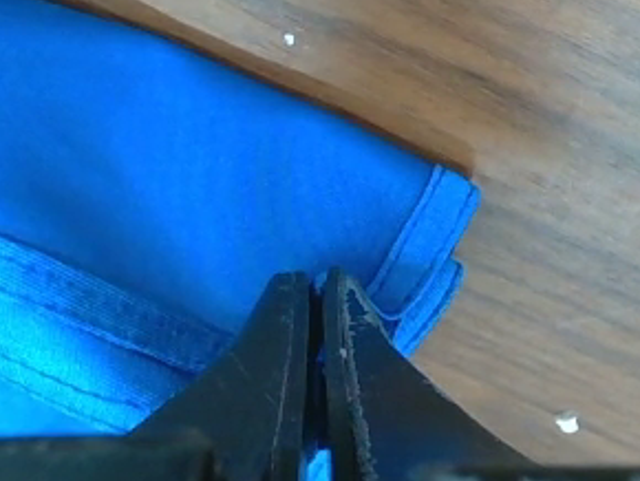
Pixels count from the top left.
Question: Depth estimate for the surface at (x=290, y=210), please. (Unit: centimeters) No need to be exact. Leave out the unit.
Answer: 17

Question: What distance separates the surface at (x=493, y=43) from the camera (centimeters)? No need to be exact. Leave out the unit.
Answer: 15

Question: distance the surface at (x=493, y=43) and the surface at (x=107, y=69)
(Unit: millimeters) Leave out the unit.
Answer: 71

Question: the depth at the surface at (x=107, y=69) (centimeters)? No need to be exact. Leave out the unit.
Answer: 16

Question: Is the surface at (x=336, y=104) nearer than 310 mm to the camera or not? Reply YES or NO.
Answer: YES

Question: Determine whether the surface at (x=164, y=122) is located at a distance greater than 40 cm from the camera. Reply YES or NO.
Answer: NO

